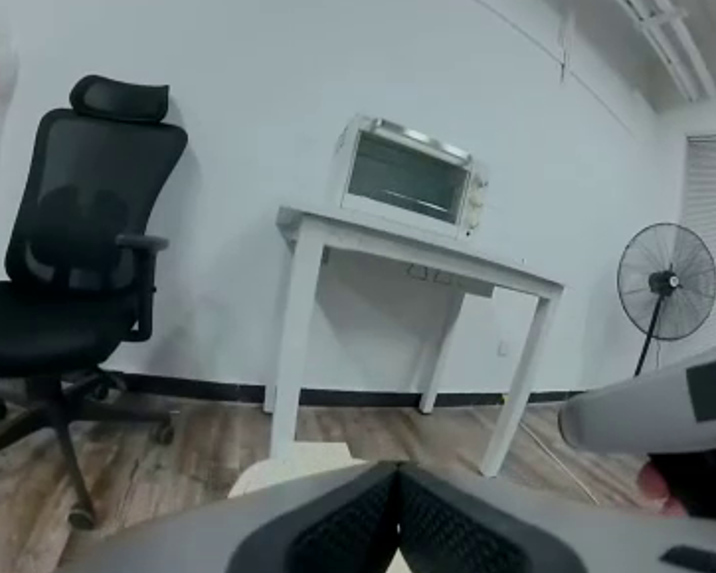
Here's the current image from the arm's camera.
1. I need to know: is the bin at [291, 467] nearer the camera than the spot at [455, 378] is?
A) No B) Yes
B) Yes
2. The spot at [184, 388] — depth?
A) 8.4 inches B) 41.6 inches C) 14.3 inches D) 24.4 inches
B) 41.6 inches
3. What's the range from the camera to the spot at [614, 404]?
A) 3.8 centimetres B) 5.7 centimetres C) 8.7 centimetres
C) 8.7 centimetres
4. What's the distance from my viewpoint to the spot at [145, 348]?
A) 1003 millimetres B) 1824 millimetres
A) 1003 millimetres
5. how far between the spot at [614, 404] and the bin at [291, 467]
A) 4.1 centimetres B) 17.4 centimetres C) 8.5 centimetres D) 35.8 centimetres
D) 35.8 centimetres
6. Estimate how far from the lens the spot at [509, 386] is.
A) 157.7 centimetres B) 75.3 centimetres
A) 157.7 centimetres
